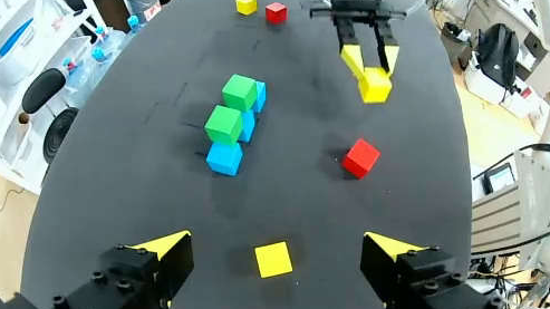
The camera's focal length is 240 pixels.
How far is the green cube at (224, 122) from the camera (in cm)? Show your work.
Real size ~ 3.8 cm
Edges: (220, 142), (228, 107)
Size in the image = sqrt((228 - 220)**2 + (142 - 107)**2) = 36 px
Depth = focal length * real size / size in the image = 240 * 3.8 / 36 = 25.3 cm
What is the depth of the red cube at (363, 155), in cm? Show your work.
Real size ~ 3.9 cm
Edges: (351, 172), (371, 145)
Size in the image = sqrt((371 - 351)**2 + (172 - 145)**2) = 34 px
Depth = focal length * real size / size in the image = 240 * 3.9 / 34 = 27.5 cm
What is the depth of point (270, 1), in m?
0.452
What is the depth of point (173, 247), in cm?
8.6
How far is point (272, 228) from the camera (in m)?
0.250
